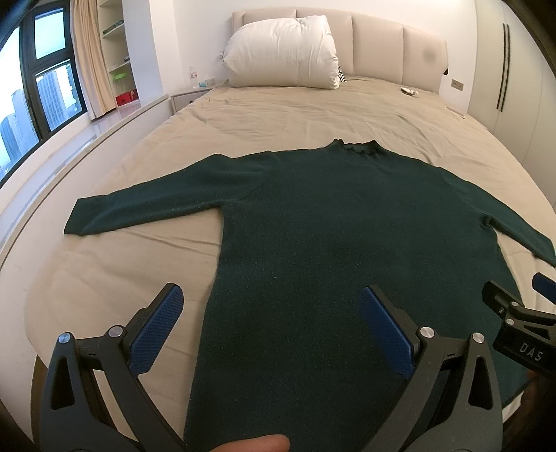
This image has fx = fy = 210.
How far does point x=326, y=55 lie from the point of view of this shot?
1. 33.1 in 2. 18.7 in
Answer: 1.
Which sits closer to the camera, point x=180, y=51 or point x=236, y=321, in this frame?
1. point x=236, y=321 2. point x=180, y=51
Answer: 1.
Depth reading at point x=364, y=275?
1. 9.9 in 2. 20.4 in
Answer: 1.
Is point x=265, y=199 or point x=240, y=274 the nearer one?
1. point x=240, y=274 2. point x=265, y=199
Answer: 1.
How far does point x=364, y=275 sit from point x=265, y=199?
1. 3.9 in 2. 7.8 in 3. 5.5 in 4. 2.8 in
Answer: 2.
